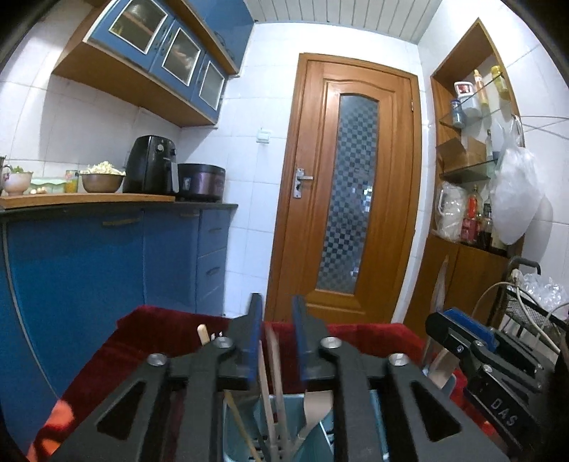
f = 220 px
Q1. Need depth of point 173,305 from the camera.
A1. Its depth is about 0.832 metres.

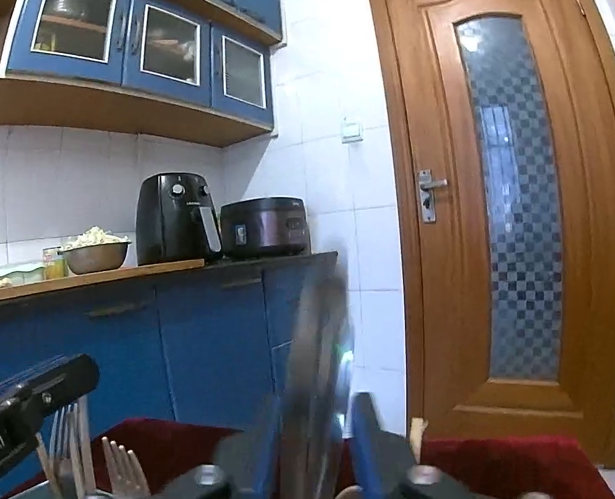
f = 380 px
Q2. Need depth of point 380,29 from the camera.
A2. Its depth is about 1.274 metres.

